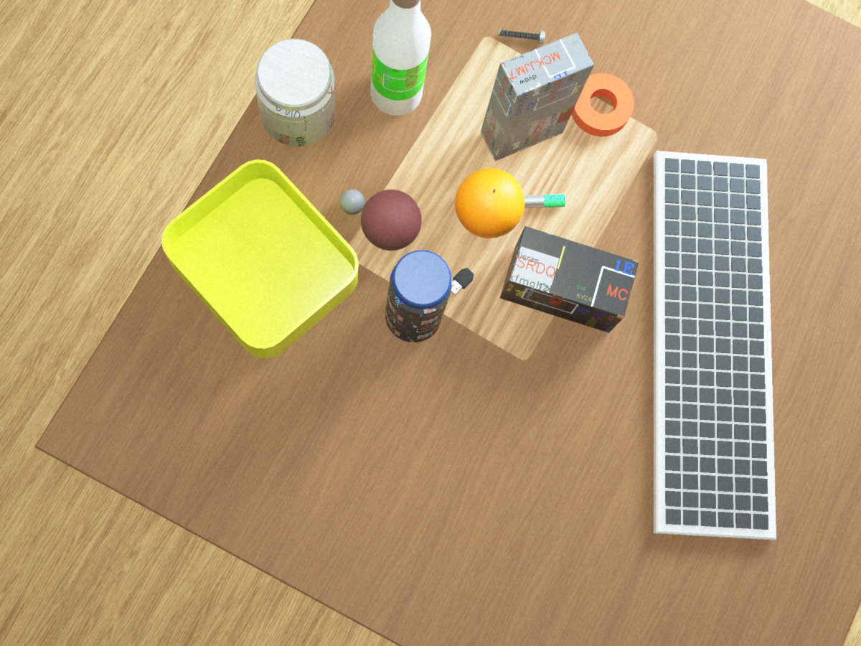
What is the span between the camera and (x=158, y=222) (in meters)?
2.084

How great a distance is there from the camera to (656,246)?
1269 millimetres

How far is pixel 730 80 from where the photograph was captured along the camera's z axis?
4.400 feet

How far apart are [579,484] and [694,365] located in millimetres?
183

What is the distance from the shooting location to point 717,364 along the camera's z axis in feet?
4.056

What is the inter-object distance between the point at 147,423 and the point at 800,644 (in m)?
0.727

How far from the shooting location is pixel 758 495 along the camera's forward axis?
3.961ft

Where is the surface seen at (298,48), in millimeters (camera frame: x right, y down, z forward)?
(-140, -291, 1195)

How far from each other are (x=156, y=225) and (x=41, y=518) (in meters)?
0.560

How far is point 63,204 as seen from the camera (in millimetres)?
2079

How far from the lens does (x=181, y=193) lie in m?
2.101

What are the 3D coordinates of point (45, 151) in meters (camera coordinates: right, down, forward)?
(-0.718, -0.321, 2.102)

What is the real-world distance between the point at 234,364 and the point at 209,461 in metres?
0.107

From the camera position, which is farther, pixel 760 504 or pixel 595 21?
pixel 595 21

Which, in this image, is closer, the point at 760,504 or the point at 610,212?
the point at 760,504

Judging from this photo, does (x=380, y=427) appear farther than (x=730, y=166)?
No

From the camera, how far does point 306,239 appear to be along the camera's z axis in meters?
1.251
